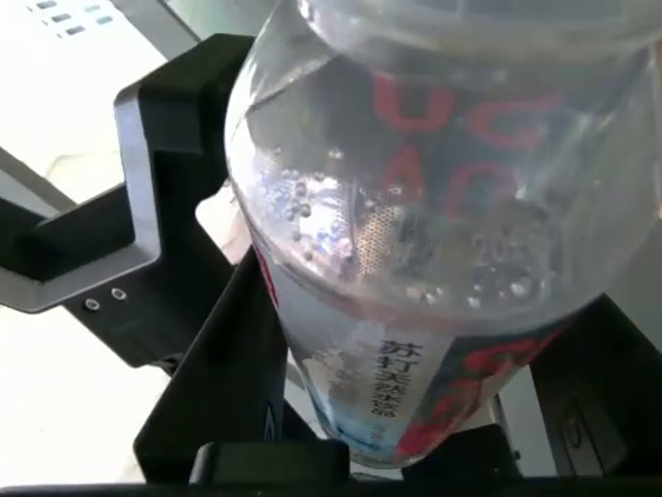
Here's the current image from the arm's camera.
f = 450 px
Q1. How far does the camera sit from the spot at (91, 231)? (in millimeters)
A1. About 259 millimeters from the camera.

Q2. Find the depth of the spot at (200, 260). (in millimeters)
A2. Estimated at 256 millimeters.

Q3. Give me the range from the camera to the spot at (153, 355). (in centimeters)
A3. I'd say 28.5 centimeters.

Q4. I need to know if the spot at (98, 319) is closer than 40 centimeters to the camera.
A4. yes

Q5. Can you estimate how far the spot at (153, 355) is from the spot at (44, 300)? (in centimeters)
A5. Roughly 6.7 centimeters.

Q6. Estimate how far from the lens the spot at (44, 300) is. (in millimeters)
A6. It's roughly 258 millimeters from the lens.

